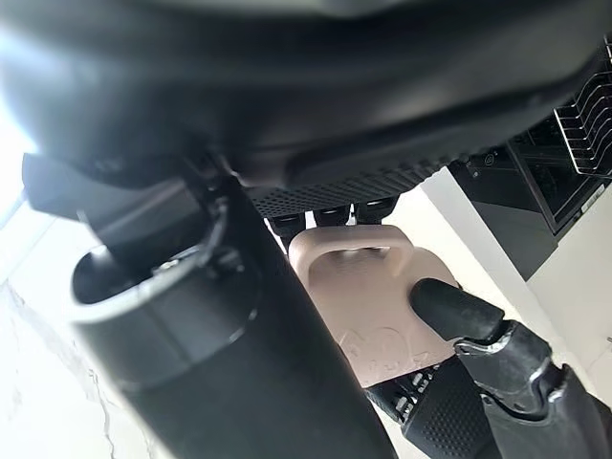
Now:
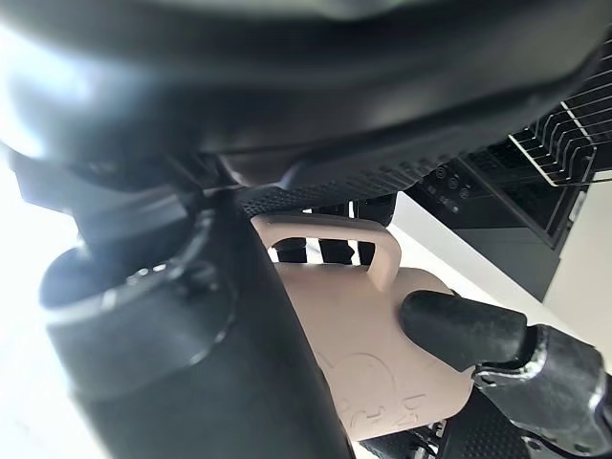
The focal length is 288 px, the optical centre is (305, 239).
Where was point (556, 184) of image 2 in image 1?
[580, 171]
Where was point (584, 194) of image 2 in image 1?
[604, 188]
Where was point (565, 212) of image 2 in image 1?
[579, 202]
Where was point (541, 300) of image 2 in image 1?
[526, 280]
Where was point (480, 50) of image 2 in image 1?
on the gripper
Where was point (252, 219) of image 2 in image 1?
hidden
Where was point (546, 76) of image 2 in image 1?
on the gripper
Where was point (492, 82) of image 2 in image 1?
on the gripper
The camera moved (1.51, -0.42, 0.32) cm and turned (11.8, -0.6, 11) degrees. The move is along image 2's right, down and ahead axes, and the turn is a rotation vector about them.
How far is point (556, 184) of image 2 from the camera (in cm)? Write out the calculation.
In image 1: (580, 171)
Lens distortion: small
Corrected for the turn = (580, 171) rotated by (-11.8, 0.6, -11) degrees = (562, 182)
Shift in x = 562 - 556 = 6 px, too small to triangulate
Estimated depth ≈ 47.7 cm
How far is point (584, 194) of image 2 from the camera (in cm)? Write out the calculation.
In image 1: (604, 188)
Lens distortion: small
Corrected for the turn = (604, 188) rotated by (-11.8, 0.6, -11) degrees = (590, 192)
Shift in x = 590 - 584 = 6 px, too small to triangulate
Estimated depth ≈ 49.5 cm
